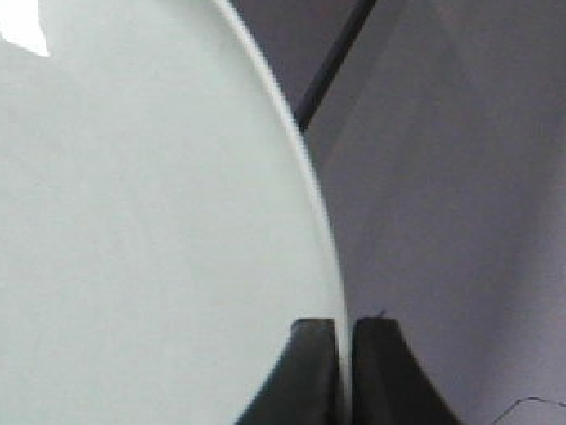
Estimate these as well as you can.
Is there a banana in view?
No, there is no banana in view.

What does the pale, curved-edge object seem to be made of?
Smooth plastic or ceramic

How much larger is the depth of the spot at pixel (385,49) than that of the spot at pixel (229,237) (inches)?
Approximately 62.3 in

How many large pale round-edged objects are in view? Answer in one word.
One

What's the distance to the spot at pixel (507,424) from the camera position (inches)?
Approximately 42.6 in

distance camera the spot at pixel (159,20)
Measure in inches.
Approximately 6.9 in

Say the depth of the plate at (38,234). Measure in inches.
Approximately 7.2 in

